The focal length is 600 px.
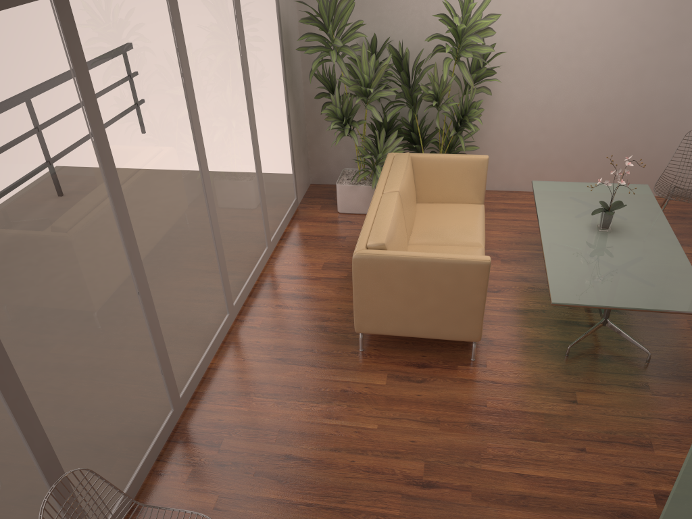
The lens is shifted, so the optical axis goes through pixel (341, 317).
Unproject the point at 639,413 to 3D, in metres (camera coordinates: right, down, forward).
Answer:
(1.82, 0.59, 3.65)

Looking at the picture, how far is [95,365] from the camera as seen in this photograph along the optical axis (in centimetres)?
283

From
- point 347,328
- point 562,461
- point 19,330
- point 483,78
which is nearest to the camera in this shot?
point 19,330

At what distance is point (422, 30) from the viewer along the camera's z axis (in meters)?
5.56

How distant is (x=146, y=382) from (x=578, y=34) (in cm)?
477

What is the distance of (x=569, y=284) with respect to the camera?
3.82 meters

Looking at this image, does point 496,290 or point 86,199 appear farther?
point 496,290

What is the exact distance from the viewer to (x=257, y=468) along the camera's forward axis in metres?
3.43

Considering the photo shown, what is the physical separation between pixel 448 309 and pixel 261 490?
1639 mm

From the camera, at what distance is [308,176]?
657cm

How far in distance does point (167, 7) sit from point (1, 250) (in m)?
1.82

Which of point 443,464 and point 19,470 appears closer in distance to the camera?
point 19,470

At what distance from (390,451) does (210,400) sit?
1242 mm

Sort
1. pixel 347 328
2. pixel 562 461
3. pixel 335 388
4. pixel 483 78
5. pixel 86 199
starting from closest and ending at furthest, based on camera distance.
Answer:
pixel 86 199, pixel 562 461, pixel 335 388, pixel 347 328, pixel 483 78

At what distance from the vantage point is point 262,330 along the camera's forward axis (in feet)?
14.8

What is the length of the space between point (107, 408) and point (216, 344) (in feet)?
4.48

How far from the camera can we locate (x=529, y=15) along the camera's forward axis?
5.33 meters

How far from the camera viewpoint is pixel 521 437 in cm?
354

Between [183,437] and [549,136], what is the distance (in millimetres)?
4536

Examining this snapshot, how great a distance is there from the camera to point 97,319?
9.26 feet

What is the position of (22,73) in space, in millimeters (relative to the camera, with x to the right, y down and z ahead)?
(-1192, -913, 2230)

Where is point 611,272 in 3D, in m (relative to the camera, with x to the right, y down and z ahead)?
(1.77, -0.29, 3.91)

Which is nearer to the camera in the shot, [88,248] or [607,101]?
[88,248]
